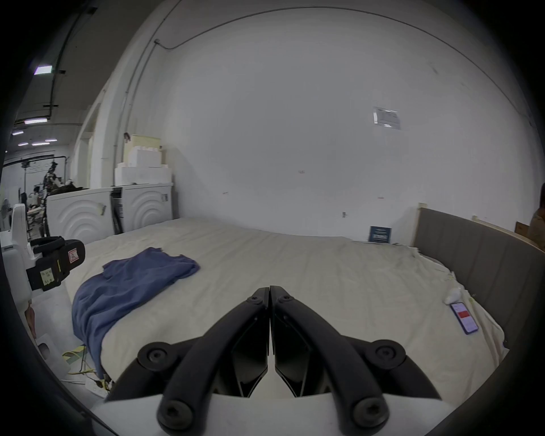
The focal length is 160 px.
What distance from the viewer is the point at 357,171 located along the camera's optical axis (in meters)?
1.02

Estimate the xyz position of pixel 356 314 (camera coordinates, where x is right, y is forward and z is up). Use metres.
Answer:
(0.244, 0.378, -0.282)

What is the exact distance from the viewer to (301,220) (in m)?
1.21

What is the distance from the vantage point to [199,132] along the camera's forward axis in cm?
133.3

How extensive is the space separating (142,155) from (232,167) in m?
0.84

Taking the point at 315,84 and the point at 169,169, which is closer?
the point at 315,84

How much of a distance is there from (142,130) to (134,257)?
2.06m

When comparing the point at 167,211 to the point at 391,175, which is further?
the point at 167,211

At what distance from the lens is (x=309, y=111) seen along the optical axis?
3.388 feet

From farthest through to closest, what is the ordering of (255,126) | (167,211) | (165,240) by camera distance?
(167,211), (255,126), (165,240)

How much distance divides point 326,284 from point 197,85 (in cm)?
211.3

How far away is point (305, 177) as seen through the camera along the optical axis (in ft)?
3.75

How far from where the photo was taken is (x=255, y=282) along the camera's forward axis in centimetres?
54.1

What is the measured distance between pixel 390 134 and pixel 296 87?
0.82 meters

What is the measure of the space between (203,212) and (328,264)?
1227 millimetres

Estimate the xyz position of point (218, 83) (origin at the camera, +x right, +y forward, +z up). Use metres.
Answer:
(-0.537, 1.179, 1.343)

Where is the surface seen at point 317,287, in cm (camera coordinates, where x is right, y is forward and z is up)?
(15.9, 52.3, -24.4)

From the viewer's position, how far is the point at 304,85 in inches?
39.02

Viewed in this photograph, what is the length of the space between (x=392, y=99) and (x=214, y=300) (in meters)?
1.68

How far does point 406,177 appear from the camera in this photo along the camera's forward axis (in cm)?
90.8

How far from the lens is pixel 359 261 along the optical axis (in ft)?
2.35

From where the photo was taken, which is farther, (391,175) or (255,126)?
(255,126)

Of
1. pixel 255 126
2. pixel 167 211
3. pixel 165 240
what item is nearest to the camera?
pixel 165 240
